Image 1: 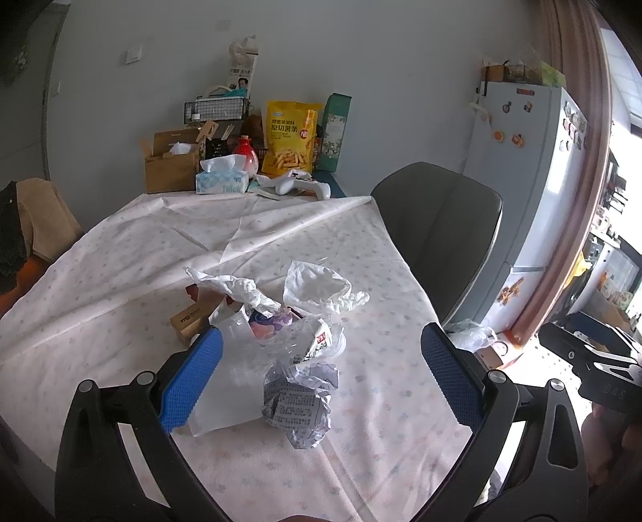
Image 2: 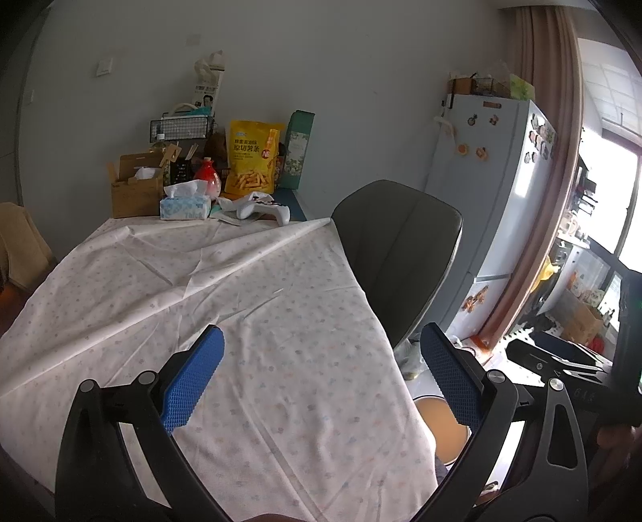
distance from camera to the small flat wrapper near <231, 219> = 0.644 metres
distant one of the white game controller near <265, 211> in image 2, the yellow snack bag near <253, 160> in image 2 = the yellow snack bag
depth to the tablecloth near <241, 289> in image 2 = 0.414 metres
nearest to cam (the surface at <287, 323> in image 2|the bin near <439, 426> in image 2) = the surface at <287, 323> in image 2
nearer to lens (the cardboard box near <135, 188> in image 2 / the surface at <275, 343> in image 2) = the surface at <275, 343> in image 2
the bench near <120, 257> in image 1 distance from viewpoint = 0.326 metres
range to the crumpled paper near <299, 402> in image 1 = 0.162 metres
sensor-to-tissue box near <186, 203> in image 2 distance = 0.581 metres
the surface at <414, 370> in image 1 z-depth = 0.243 metres
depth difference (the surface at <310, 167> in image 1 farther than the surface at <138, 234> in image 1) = 0.515 metres
